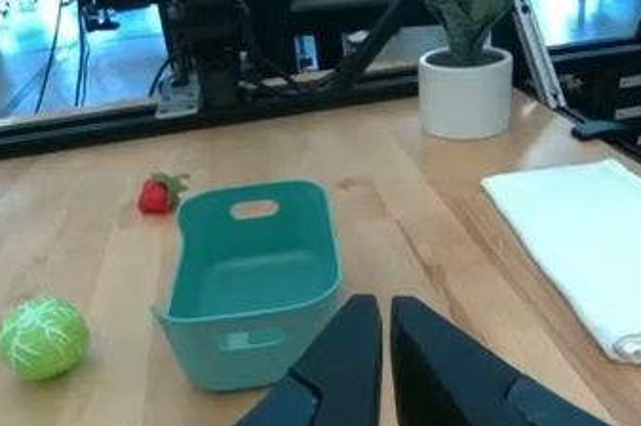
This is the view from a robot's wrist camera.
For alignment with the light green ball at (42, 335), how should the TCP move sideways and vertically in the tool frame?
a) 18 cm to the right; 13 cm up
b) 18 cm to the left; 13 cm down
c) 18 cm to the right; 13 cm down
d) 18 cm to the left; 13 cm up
b
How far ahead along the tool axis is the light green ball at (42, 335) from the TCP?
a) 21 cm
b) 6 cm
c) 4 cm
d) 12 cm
a
